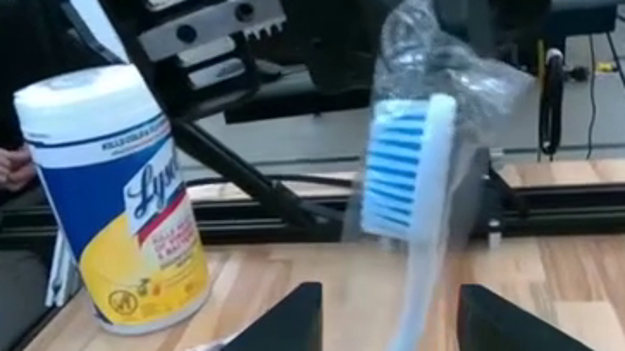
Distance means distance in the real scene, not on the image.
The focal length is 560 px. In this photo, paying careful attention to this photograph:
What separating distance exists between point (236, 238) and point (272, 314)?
0.527 meters

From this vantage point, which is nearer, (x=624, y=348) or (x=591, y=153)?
(x=624, y=348)

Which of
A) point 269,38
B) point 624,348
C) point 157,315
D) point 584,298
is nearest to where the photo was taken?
point 269,38

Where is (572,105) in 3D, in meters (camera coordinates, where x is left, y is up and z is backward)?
(-1.582, 0.423, -3.351)

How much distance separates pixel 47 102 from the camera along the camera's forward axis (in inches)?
16.23

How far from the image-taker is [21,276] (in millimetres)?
1082

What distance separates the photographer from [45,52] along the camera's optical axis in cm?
55.5

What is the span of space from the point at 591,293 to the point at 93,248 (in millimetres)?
405

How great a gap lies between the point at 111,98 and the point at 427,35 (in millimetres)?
356

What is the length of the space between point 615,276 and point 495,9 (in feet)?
1.268

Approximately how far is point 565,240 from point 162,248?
1.214 ft

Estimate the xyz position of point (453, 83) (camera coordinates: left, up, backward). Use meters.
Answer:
(-0.026, 0.017, -0.102)

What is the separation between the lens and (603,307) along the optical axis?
0.426 meters

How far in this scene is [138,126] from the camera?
43.0 centimetres

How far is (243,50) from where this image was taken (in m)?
0.197

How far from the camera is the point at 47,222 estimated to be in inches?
27.40

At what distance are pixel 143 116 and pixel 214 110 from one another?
0.815ft

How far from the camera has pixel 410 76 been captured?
0.105 m

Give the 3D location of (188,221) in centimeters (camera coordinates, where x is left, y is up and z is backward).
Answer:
(10.7, -4.0, -48.8)

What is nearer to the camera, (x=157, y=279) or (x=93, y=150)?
(x=93, y=150)

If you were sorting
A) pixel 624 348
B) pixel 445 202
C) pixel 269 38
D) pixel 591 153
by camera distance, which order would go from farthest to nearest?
pixel 591 153 → pixel 624 348 → pixel 269 38 → pixel 445 202

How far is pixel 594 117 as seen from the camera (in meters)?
3.123

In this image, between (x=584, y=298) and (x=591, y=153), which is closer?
(x=584, y=298)
